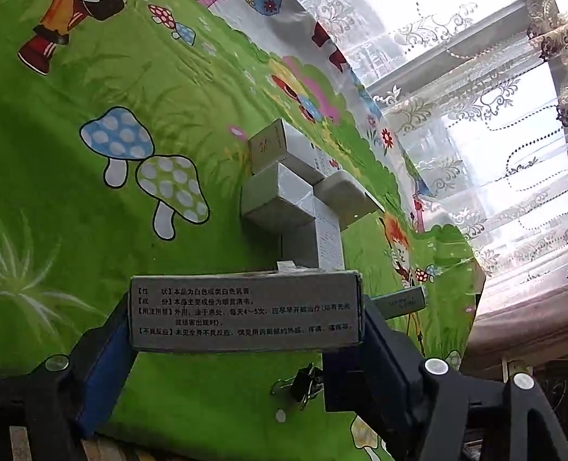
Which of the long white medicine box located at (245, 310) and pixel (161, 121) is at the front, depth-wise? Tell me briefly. Closer: the long white medicine box located at (245, 310)
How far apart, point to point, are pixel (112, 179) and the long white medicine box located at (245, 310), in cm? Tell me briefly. They're about 12.4 centimeters apart.
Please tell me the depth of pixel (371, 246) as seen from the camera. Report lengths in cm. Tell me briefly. Its depth is about 45.7 centimeters.
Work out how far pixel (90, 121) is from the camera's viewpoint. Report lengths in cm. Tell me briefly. Depth: 17.0 centimeters.
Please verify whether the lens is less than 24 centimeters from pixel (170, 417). yes
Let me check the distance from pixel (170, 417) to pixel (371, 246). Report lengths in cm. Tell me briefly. Roughly 36.7 centimeters in a straight line.
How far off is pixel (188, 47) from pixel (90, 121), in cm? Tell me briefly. About 16.6 centimeters apart.
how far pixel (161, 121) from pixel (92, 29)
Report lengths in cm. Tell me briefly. It comes to 9.9 centimeters.
